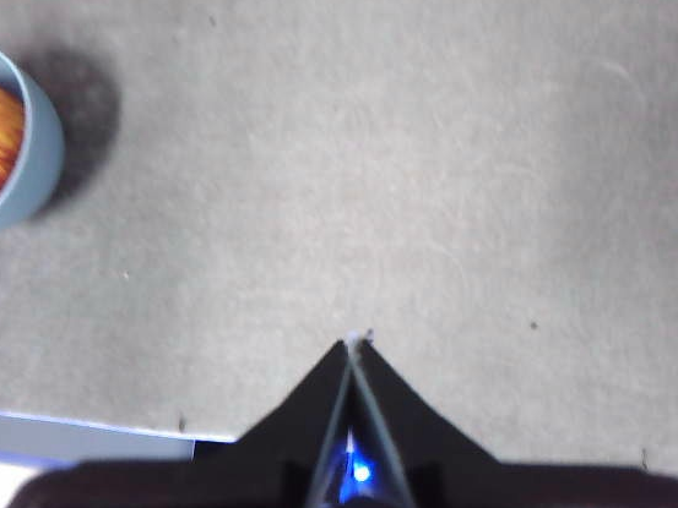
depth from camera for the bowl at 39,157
329 millimetres
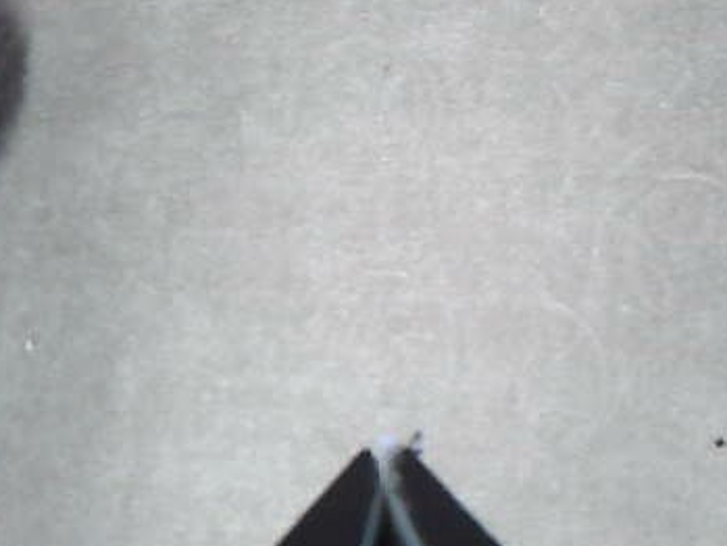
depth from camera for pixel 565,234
306 millimetres
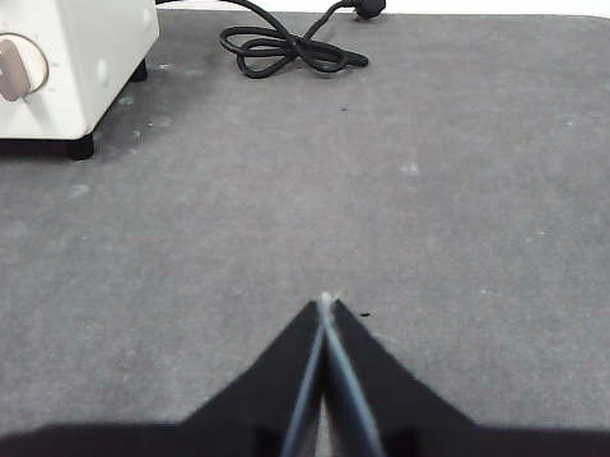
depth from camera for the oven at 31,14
329 millimetres
